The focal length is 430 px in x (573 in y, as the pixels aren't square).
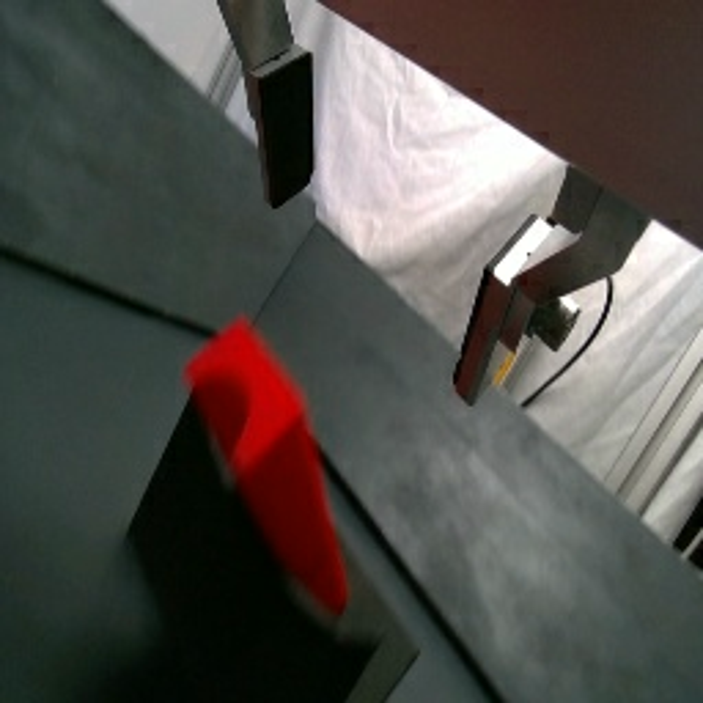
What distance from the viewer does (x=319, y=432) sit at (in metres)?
0.440

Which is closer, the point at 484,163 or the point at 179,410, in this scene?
the point at 179,410

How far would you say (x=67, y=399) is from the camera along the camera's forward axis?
0.252 metres

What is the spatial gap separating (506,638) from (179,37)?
104.5 centimetres

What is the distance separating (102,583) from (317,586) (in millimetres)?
93

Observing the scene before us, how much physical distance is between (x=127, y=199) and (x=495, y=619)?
0.423 m

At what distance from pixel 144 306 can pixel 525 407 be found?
1.517 ft

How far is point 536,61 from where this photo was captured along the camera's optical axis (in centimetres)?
6.3

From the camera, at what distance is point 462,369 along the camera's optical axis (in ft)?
0.410

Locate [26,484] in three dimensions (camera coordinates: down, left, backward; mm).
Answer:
(44, 144, -193)

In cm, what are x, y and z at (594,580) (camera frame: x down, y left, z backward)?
(14.7, -21.7, -36.8)

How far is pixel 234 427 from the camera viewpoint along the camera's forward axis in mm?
146

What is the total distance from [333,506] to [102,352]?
0.683ft

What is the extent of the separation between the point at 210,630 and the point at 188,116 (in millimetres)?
417

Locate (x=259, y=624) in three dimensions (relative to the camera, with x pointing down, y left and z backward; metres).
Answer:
(0.079, 0.033, -0.166)

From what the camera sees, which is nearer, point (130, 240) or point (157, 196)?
point (130, 240)

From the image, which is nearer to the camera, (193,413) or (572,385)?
(193,413)

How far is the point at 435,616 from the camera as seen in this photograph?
354mm

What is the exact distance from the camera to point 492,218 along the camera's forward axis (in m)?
0.596

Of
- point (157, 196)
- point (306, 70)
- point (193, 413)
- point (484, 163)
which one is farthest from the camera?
point (484, 163)

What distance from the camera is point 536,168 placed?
0.575 m

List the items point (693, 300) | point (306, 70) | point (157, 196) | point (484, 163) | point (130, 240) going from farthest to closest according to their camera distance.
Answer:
1. point (484, 163)
2. point (693, 300)
3. point (157, 196)
4. point (130, 240)
5. point (306, 70)

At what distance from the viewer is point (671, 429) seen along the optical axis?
45.3 centimetres
